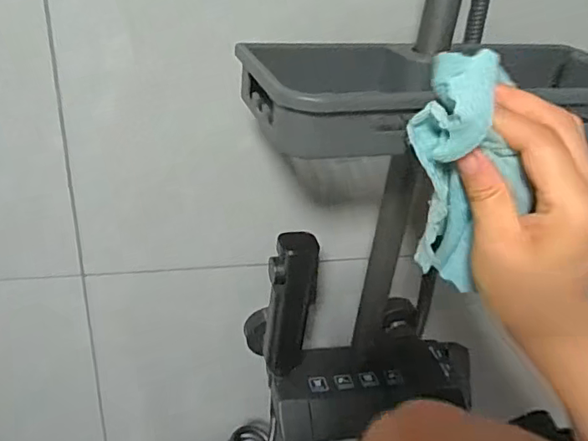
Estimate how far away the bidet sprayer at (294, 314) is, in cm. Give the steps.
Endpoints: (296, 232), (286, 375)
True span ≈ 12.9 cm
Apparent span = √((296 − 286)² + (375 − 232)²) = 143 px
Focal length ≈ 500 px
Distance from the camera = focal length × true span ÷ apparent span = 500 × 12.9 ÷ 143 = 45.1 cm
